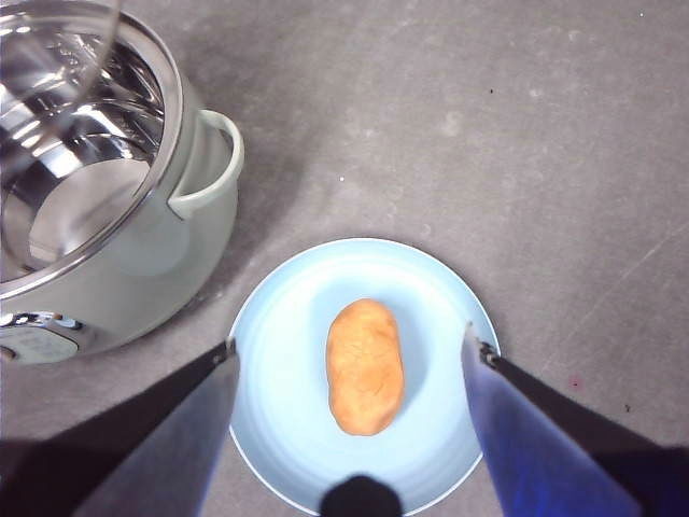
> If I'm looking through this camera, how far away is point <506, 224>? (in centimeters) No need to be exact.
41 centimeters
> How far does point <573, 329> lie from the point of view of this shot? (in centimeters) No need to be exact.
37 centimeters
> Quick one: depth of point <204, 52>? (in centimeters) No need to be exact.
50 centimeters
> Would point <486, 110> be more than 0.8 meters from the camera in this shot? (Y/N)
N
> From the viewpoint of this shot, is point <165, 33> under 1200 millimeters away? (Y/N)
Y
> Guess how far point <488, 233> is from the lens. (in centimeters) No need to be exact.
40 centimeters
